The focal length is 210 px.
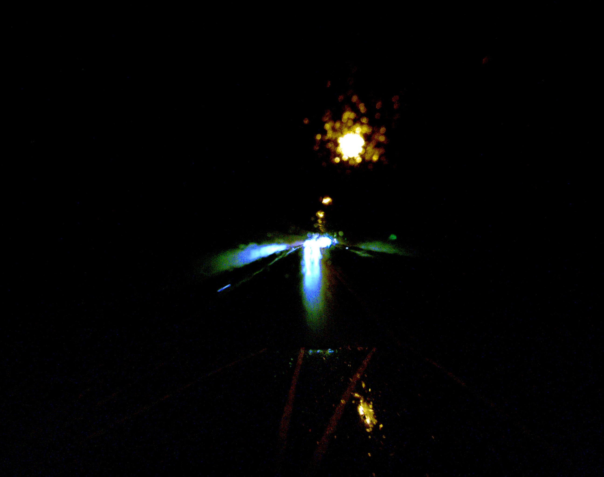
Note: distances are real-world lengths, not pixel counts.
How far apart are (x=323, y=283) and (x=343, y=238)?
39075 mm

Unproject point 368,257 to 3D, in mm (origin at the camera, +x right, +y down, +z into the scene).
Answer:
(5375, 1348, 17310)

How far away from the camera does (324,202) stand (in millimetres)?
19509

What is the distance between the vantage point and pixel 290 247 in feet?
120

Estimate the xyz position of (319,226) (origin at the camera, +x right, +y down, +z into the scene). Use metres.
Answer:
(4.64, -4.00, 59.30)

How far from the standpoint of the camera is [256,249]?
606 inches

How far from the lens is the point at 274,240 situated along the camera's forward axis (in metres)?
23.6

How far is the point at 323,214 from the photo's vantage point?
101 ft

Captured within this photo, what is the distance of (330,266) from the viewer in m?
12.4

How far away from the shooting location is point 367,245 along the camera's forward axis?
23.8 metres

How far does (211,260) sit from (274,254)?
12.7m

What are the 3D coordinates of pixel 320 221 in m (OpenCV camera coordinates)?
(3.42, -3.94, 42.29)

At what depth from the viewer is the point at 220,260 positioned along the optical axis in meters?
9.05

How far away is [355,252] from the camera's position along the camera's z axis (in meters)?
22.5
